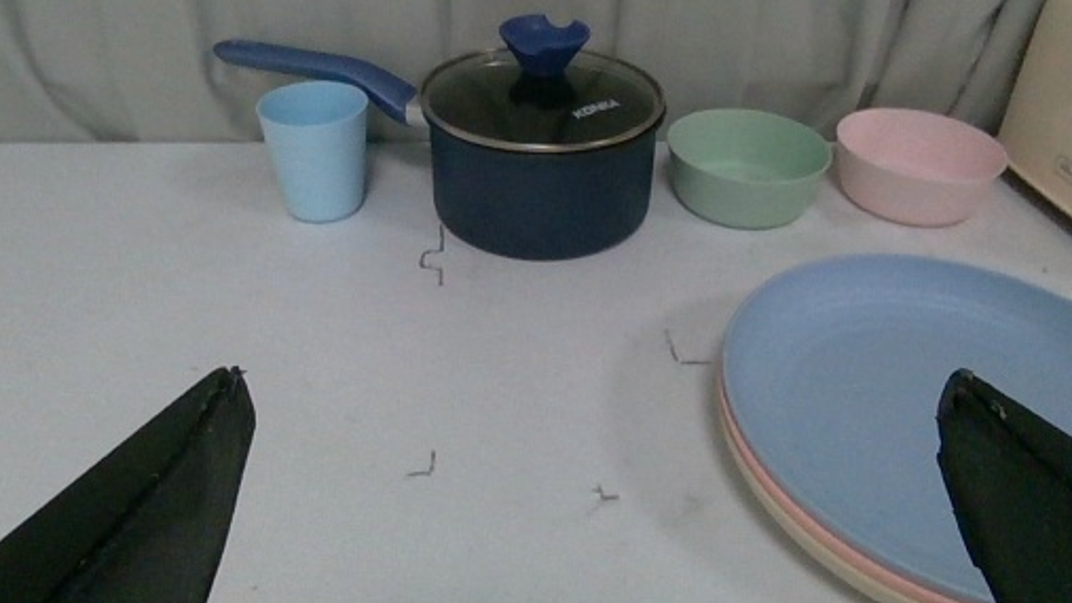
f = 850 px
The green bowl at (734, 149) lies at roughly 673 millimeters from the camera.
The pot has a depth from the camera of 532 millimeters.
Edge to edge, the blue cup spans 64 millimeters.
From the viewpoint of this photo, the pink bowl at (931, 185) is 587 millimeters away.
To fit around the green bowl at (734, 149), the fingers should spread 110 millimeters.
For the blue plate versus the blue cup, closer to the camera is the blue plate.
